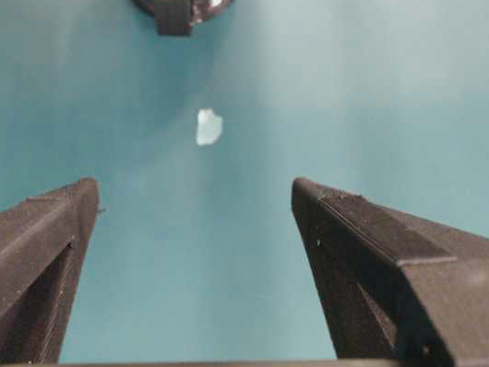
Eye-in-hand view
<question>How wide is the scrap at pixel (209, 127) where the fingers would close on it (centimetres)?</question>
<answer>About 1.3 cm</answer>
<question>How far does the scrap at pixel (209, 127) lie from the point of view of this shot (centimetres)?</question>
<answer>About 28.9 cm</answer>
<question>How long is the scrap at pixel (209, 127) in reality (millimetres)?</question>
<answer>About 19 mm</answer>
